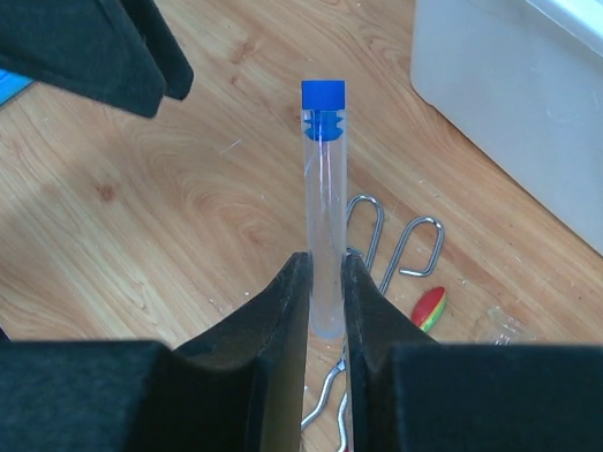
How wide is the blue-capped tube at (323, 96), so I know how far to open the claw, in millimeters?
Best guess: 12 millimeters.
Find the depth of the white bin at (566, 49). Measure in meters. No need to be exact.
About 0.22 meters.
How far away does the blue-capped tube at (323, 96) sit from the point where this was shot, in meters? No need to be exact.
The blue-capped tube at (323, 96) sits about 0.13 meters away.
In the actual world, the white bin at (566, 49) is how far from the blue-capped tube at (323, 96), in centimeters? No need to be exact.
16 centimeters
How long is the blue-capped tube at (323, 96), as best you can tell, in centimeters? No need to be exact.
Best guess, 8 centimeters.
